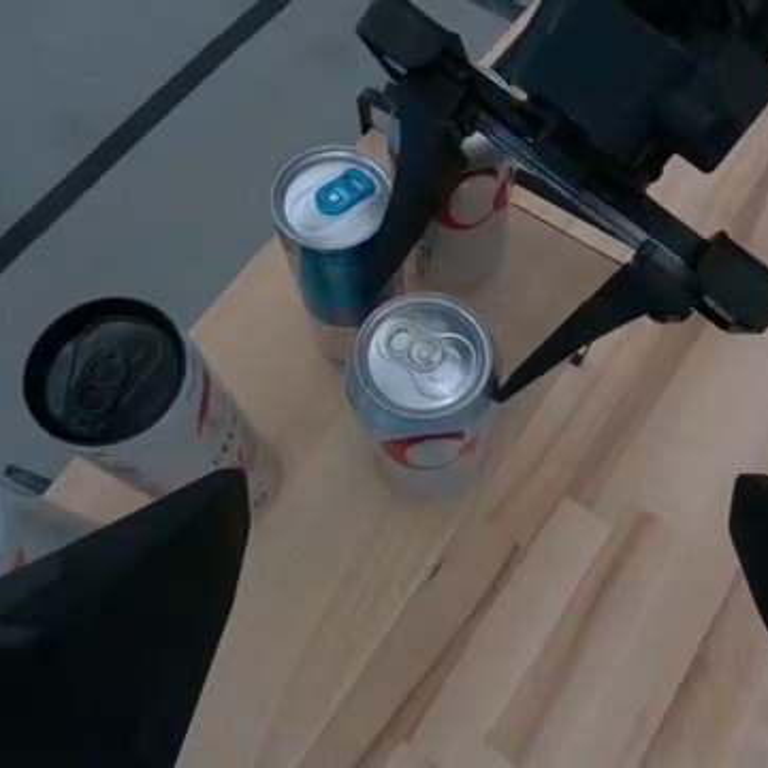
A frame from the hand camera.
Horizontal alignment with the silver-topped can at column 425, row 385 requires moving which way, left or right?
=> left
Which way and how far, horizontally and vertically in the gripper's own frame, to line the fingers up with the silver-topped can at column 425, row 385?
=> 1.9 cm to the left, 3.4 cm down
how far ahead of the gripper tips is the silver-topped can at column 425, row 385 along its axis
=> 15.5 cm
